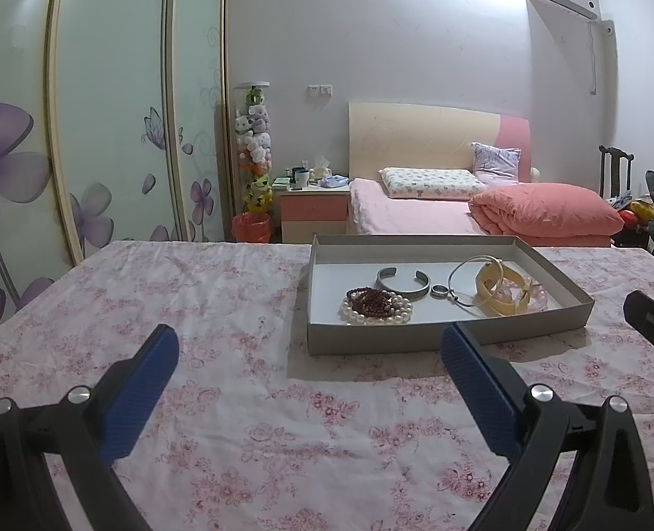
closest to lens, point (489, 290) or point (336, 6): Point (489, 290).
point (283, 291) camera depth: 37 cm.
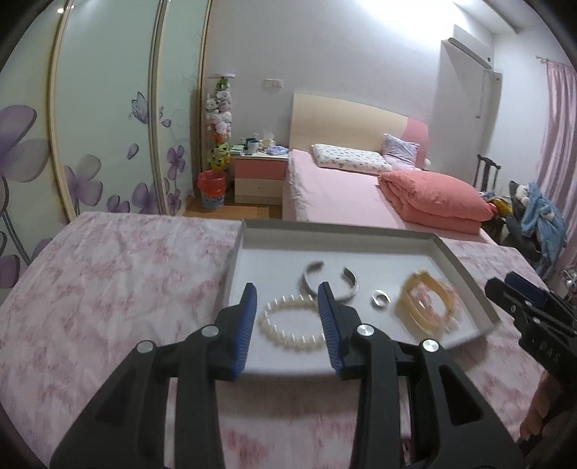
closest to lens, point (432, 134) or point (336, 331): Point (336, 331).
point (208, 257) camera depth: 27 cm.
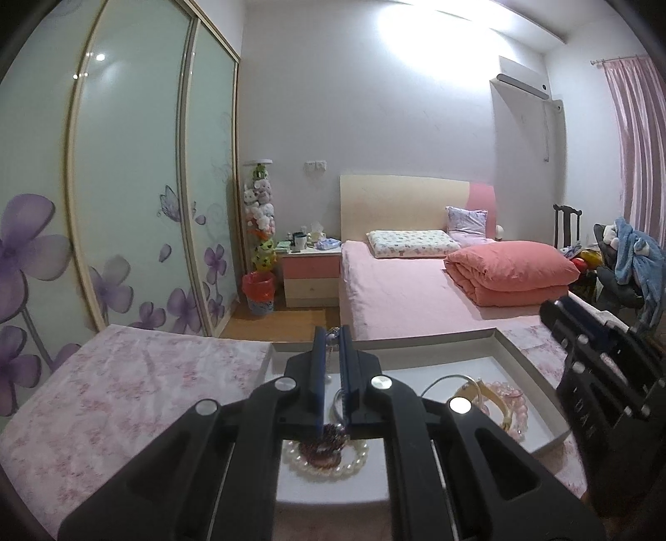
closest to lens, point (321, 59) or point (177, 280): Point (177, 280).
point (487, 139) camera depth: 185 cm.
